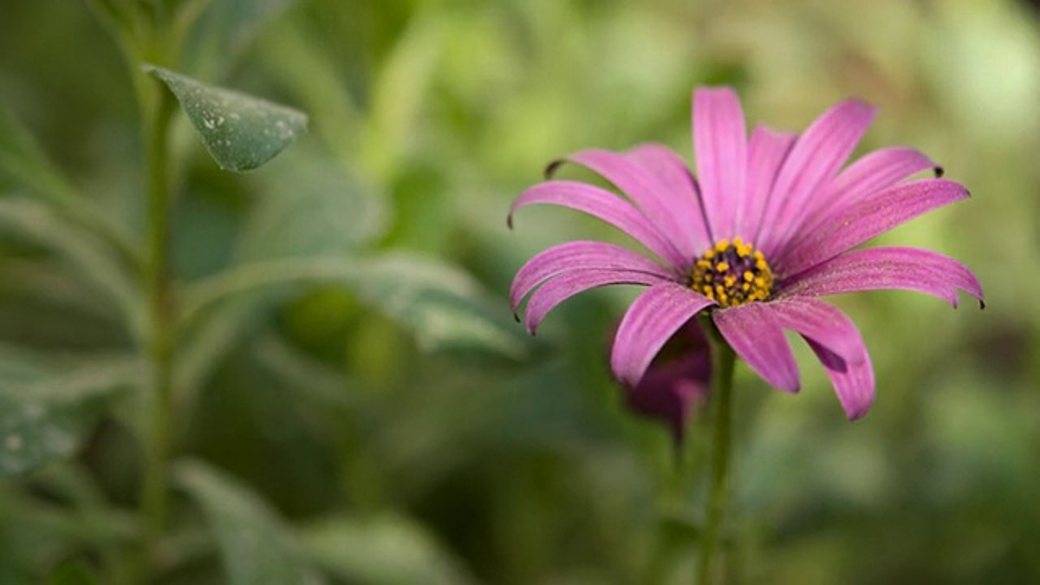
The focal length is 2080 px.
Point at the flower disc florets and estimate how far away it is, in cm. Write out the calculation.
Position in the image: (732, 273)
Edge pixels: (691, 270), (772, 277)
Apparent span = √((772 − 691)² + (277 − 270)²) = 81 px
Real span ≈ 1.2 cm
Distance = focal length × real span ÷ apparent span = 2080 × 1.2 ÷ 81 = 30.8 cm
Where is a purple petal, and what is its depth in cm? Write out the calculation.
Position in the image: (888, 275)
Edge pixels: (780, 283), (974, 275)
Apparent span = √((974 − 780)² + (283 − 275)²) = 194 px
Real span ≈ 2.5 cm
Distance = focal length × real span ÷ apparent span = 2080 × 2.5 ÷ 194 = 26.8 cm
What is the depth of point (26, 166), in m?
0.321
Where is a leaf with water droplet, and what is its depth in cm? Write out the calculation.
Position in the image: (234, 121)
Edge pixels: (145, 69), (285, 147)
Apparent span = √((285 − 145)² + (147 − 69)²) = 160 px
Real span ≈ 2.1 cm
Distance = focal length × real span ÷ apparent span = 2080 × 2.1 ÷ 160 = 27.3 cm
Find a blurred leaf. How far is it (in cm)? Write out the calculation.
Position in the image: (392, 293)
Edge pixels: (190, 286), (528, 338)
Apparent span = √((528 − 190)² + (338 − 286)²) = 342 px
Real span ≈ 5.3 cm
Distance = focal length × real span ÷ apparent span = 2080 × 5.3 ÷ 342 = 32.2 cm
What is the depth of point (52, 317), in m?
0.423
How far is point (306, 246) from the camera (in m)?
0.345
